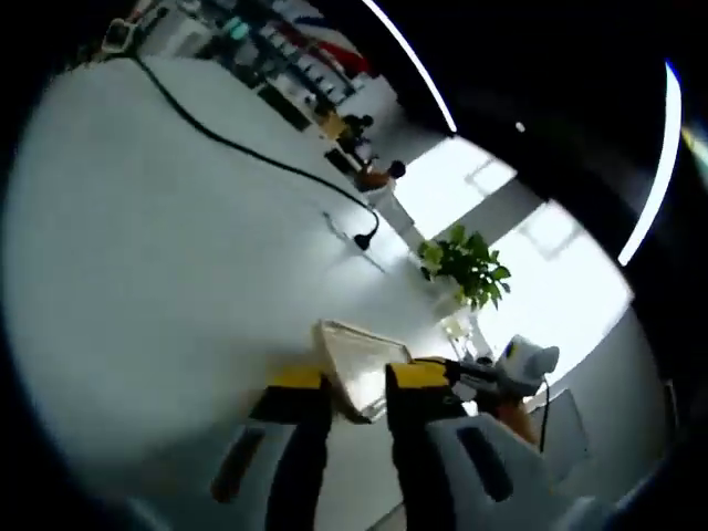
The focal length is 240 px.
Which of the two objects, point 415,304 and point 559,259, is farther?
point 559,259

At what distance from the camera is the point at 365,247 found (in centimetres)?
42.8

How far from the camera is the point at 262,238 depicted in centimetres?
18.4

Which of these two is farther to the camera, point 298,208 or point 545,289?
point 545,289

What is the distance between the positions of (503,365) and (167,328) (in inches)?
12.92

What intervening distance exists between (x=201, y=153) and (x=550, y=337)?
8.954ft

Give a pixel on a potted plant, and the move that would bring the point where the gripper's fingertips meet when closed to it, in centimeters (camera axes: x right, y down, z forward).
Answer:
(466, 261), offset (44.0, -5.3, 76.0)

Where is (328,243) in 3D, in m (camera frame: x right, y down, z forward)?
(-0.043, -0.024, 0.306)

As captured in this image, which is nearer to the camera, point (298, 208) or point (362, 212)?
point (298, 208)

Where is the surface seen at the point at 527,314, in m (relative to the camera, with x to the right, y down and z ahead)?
(1.772, 0.557, 1.942)

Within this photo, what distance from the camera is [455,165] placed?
11.192 ft

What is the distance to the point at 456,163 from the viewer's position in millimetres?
3415

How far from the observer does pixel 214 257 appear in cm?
12.3

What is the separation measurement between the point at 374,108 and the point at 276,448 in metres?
5.340

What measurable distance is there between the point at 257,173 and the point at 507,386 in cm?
40.1

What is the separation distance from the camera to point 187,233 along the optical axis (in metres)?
0.112

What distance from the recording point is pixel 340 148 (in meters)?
2.658

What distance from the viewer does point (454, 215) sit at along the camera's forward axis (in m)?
3.039

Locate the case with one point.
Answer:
(356, 354)
